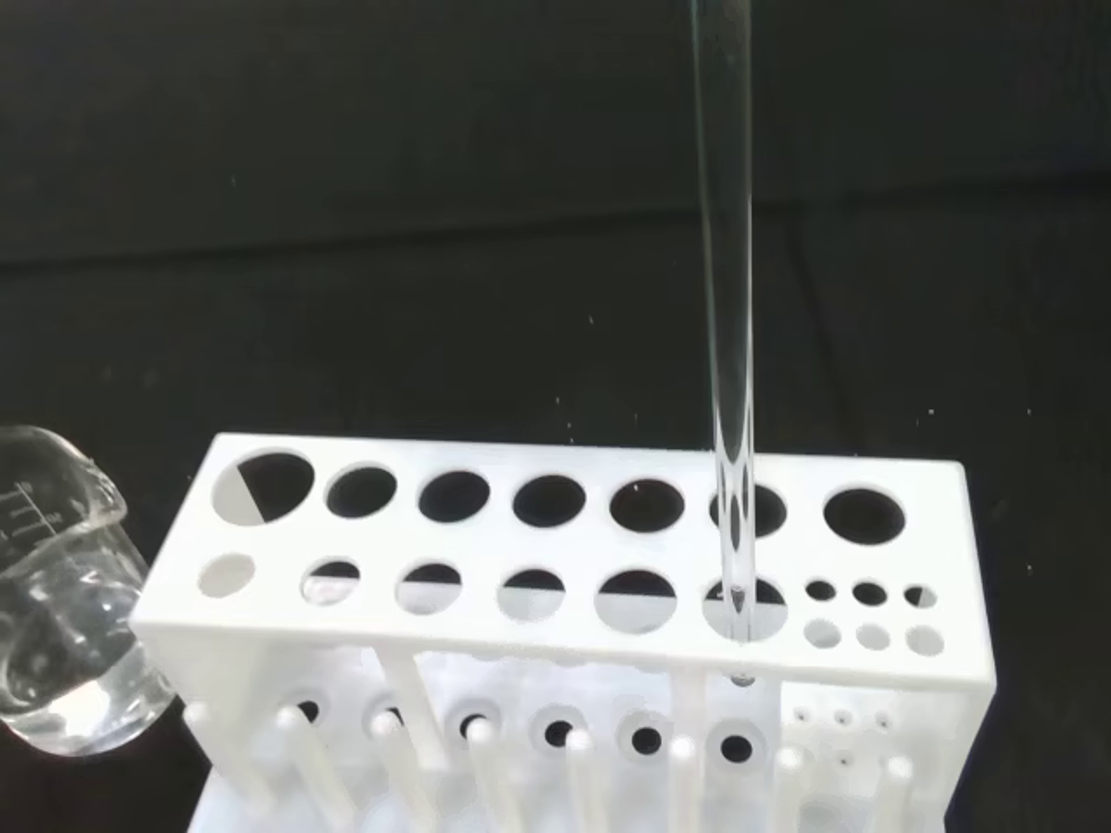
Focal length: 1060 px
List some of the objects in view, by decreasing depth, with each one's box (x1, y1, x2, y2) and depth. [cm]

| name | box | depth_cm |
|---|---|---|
| glass beaker | [0, 427, 174, 755] | 34.8 |
| white test tube rack | [132, 436, 995, 833] | 28.6 |

